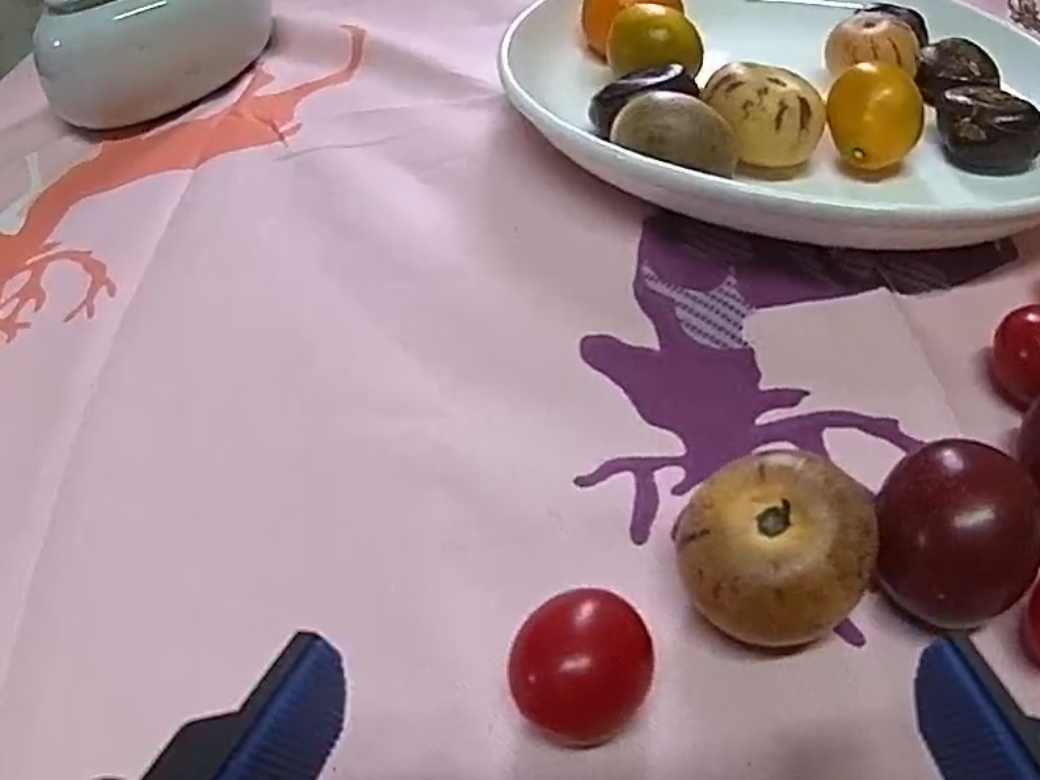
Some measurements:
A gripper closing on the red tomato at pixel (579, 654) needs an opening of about 1 in.
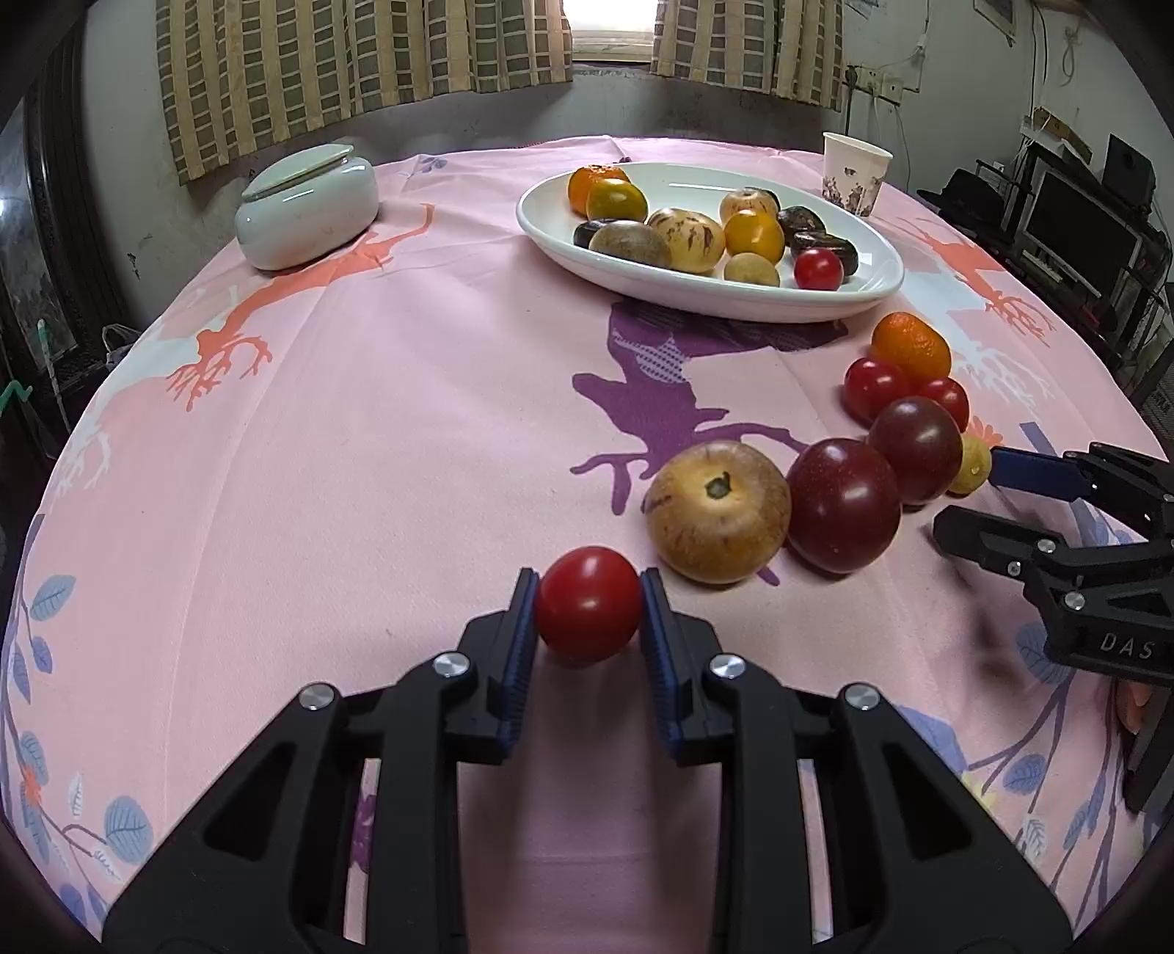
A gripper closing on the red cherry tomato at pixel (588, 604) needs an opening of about 1 in.
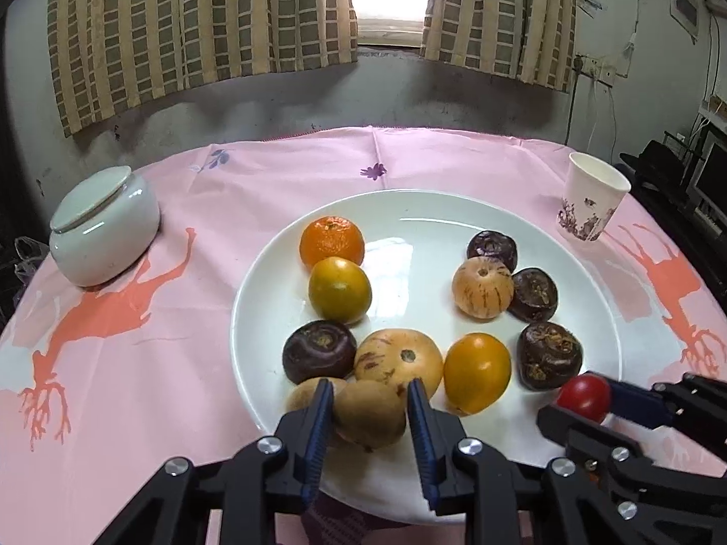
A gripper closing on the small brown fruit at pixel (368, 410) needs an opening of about 1 in.
